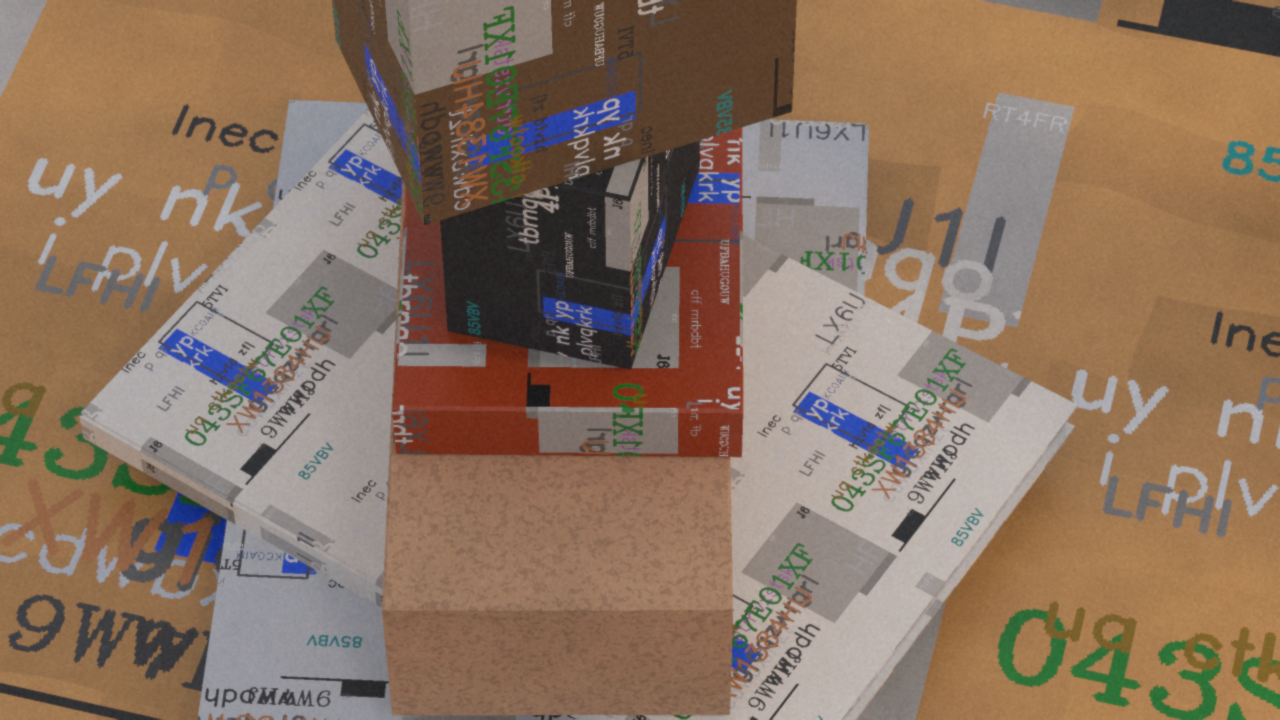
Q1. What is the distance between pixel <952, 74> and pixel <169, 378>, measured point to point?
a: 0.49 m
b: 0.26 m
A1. b: 0.26 m

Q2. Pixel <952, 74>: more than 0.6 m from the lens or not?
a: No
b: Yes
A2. b: Yes

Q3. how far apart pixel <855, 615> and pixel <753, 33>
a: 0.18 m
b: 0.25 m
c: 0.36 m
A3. a: 0.18 m

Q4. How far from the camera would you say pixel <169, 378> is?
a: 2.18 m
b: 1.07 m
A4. b: 1.07 m

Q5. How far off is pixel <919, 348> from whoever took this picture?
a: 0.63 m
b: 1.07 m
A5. b: 1.07 m

